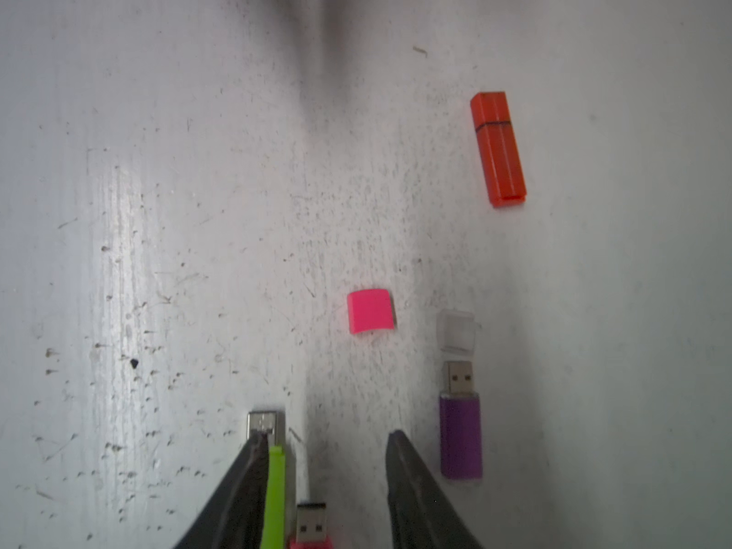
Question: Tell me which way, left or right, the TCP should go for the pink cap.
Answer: right

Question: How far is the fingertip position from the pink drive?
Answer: 2.0 in

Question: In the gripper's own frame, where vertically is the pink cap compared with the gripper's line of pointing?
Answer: 0.6 in up

